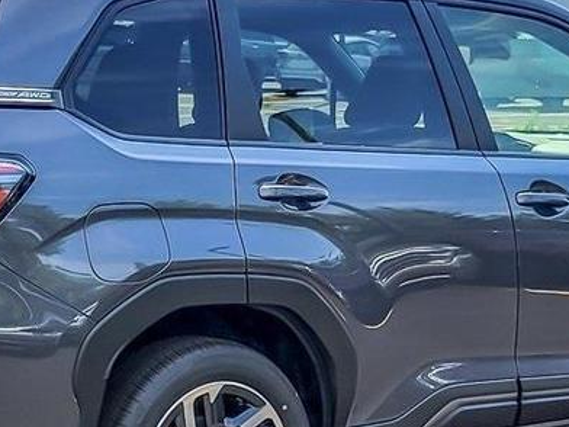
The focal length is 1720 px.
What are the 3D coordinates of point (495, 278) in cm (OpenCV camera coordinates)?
(66, 20, 540)

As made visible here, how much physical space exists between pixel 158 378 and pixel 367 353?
28.2 inches

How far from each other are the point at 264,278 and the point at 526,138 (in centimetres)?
130

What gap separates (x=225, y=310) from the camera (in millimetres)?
4963

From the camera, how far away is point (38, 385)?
4.47 metres

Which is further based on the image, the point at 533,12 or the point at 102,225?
the point at 533,12

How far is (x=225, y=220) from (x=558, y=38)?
1694mm

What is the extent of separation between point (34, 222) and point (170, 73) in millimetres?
715

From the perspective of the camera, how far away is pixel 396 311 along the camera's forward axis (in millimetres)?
5153

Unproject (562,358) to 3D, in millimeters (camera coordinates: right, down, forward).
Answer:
(910, 473, 5641)

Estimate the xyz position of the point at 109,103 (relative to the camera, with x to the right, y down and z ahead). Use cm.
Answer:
(-48, -30, 476)

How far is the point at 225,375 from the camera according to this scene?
190 inches

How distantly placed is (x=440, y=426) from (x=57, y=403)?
4.51ft

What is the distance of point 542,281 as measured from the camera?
18.1ft

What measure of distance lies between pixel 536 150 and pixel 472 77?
329mm

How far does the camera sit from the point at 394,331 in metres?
5.16

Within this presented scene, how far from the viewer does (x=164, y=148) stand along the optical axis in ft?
15.6

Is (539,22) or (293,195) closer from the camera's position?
(293,195)

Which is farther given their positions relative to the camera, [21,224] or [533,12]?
[533,12]

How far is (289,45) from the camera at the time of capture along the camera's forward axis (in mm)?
5241

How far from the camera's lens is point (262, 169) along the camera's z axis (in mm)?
4929
